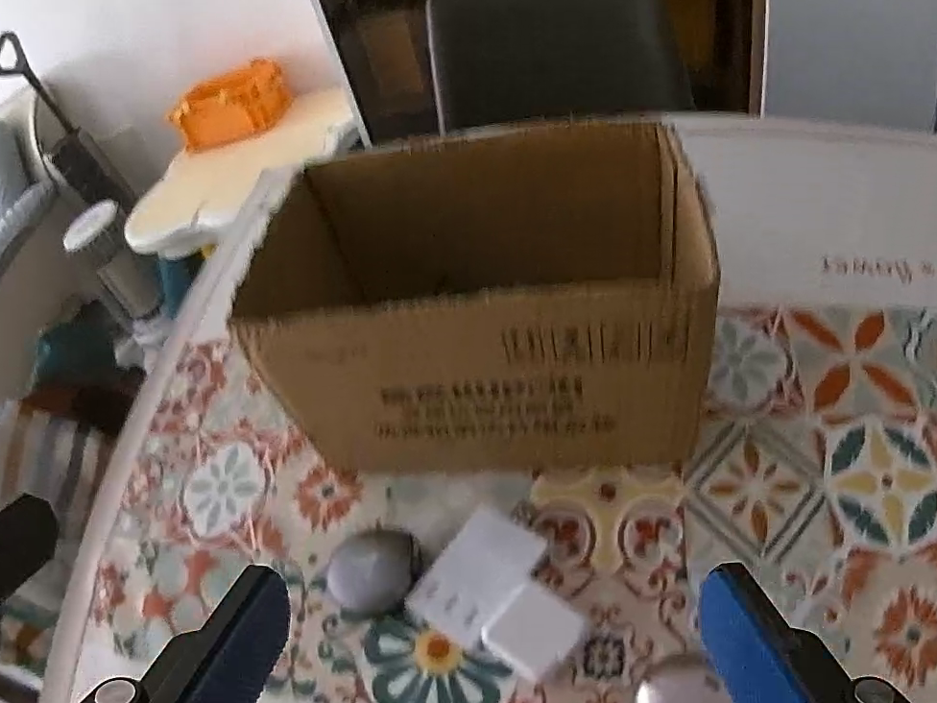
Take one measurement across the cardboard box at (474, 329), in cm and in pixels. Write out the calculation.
True span ~ 20.1 cm
Opposite edges: (468, 137), (480, 468)
Span in the image = sqrt((480 - 468)**2 + (468 - 137)**2) = 331 px
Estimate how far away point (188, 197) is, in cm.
122.6
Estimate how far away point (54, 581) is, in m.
0.408
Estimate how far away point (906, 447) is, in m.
0.319
